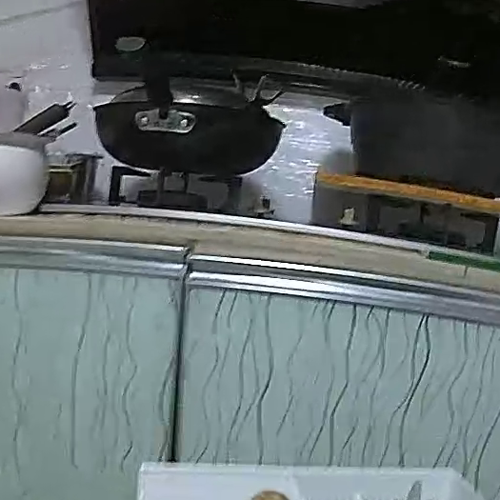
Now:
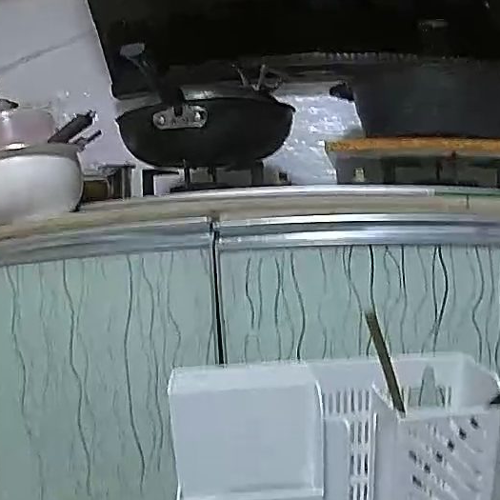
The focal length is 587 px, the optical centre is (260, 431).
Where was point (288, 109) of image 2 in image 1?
[278, 124]
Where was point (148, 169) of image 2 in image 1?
[118, 165]
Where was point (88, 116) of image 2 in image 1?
[64, 107]
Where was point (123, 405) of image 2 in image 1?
[64, 432]
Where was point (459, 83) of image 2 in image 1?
[464, 129]
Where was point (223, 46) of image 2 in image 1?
[218, 41]
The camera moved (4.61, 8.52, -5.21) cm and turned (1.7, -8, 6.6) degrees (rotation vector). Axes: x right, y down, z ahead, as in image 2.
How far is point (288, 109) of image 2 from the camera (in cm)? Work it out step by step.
In image 1: (278, 124)
Lens distortion: too large to triangulate
Estimated depth ≈ 92.7 cm
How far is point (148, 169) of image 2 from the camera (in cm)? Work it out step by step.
In image 1: (118, 165)
Lens distortion: too large to triangulate
Estimated depth ≈ 101.4 cm
